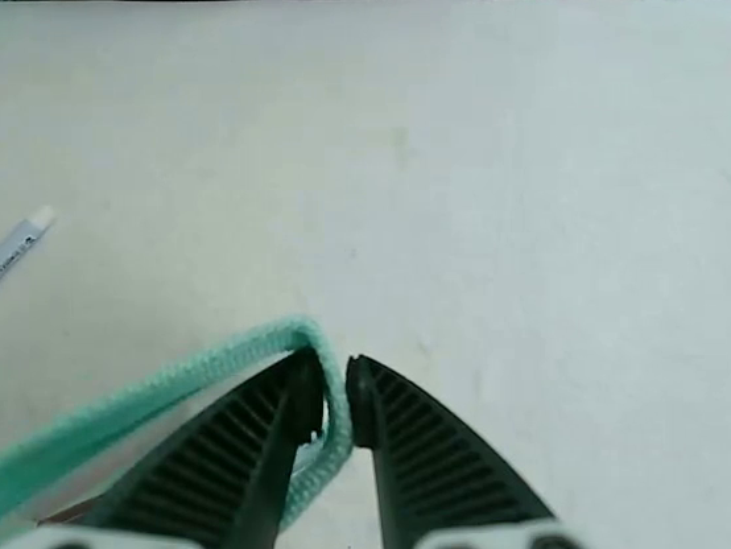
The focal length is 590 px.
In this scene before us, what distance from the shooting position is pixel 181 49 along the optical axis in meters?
0.377

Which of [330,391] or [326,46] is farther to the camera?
[326,46]

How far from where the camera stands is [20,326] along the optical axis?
0.323m

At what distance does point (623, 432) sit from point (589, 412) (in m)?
0.019

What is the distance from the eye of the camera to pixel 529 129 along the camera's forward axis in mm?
353

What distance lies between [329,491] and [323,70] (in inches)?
9.67

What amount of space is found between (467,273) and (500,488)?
0.796 ft

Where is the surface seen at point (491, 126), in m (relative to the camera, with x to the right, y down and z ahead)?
(0.075, -0.088, 0.355)

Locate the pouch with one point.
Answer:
(123, 421)

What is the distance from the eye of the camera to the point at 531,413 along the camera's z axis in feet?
1.001

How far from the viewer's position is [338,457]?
0.437 feet

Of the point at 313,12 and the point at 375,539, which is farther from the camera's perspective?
the point at 313,12

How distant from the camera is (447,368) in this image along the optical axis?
0.312m

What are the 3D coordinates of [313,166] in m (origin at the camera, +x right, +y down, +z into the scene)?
(-0.031, -0.063, 0.350)

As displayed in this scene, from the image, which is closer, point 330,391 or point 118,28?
point 330,391

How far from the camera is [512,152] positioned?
34.9cm

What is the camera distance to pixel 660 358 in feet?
1.022
